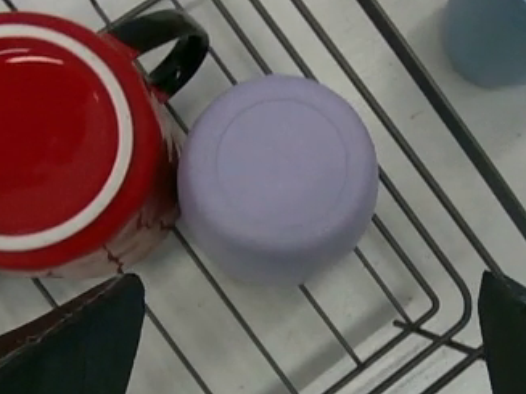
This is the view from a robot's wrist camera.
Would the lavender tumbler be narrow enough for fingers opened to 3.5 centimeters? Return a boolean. False
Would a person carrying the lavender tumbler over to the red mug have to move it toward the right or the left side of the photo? Left
